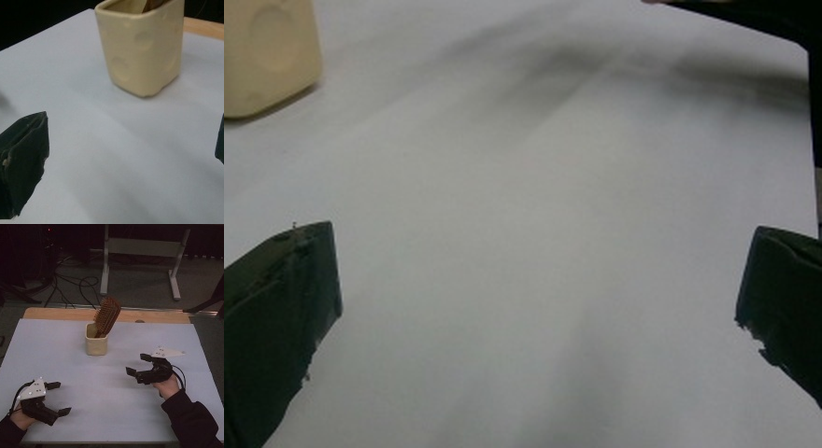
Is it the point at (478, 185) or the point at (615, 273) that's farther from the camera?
The point at (478, 185)
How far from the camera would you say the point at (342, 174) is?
0.211 metres
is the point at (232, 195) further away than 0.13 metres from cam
Yep
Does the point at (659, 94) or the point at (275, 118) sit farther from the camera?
The point at (659, 94)
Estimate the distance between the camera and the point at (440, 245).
0.187 metres
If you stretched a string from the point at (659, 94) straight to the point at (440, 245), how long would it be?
0.243 metres
